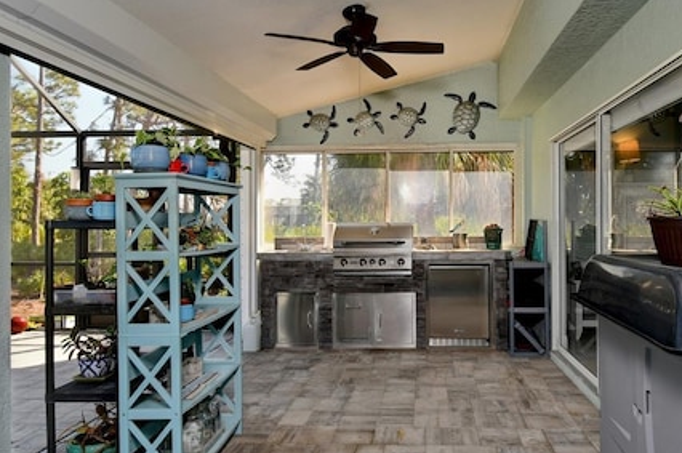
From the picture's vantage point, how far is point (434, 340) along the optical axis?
16.2ft

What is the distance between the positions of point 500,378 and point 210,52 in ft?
10.8

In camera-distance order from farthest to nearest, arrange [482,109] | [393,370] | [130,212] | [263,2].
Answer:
[482,109], [393,370], [263,2], [130,212]

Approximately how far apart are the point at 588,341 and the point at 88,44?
3665mm

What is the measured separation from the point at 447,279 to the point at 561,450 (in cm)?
232

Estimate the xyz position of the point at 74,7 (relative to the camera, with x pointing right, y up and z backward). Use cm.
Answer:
(-119, 99, -238)

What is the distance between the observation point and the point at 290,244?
5569mm

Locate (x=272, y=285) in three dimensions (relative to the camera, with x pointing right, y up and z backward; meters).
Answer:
(-0.66, -0.59, -5.21)

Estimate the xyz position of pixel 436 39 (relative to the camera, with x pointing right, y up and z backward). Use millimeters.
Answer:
(816, 1592, -4150)

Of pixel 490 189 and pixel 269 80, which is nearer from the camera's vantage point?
pixel 269 80

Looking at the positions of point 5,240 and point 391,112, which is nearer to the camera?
point 5,240

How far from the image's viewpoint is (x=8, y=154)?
251cm

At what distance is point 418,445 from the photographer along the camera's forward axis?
2.83 meters

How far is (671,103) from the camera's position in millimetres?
2217

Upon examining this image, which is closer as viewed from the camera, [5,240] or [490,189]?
[5,240]

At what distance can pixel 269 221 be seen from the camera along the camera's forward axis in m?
5.67

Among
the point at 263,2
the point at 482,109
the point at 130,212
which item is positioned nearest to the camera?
the point at 130,212

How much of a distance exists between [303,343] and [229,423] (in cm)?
212

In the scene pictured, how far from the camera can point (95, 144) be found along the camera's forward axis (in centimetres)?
588

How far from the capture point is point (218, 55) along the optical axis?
366 centimetres

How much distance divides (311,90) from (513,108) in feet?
6.39

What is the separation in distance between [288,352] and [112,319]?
255cm

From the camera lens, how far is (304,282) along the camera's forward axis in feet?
16.8
